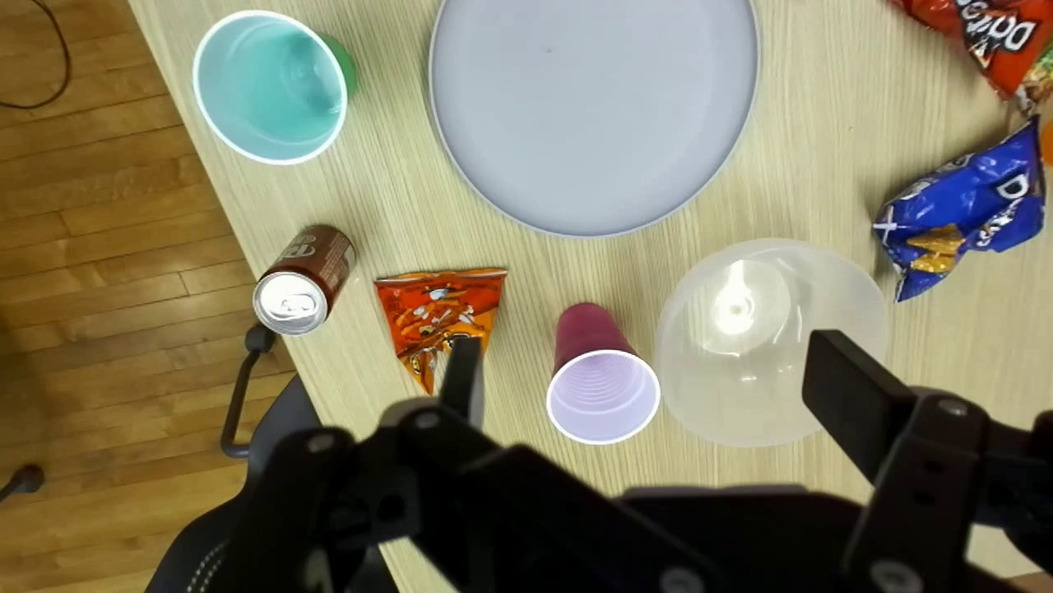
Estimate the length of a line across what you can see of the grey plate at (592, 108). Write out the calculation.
Actual size ≈ 26.0 cm
Edges: (435, 119), (746, 119)
Size in pixels = 746 − 435 = 311 px
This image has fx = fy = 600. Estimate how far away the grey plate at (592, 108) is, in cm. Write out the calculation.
Distance = focal length × actual size ÷ size in pixels = 600 × 26.0 ÷ 311 = 50.2 cm
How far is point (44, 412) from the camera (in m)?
1.455
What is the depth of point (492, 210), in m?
0.539
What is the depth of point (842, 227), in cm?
56.5
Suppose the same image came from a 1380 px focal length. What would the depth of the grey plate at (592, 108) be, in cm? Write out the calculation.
Distance = focal length × actual size ÷ size in pixels = 1380 × 26.0 ÷ 311 = 115.4 cm
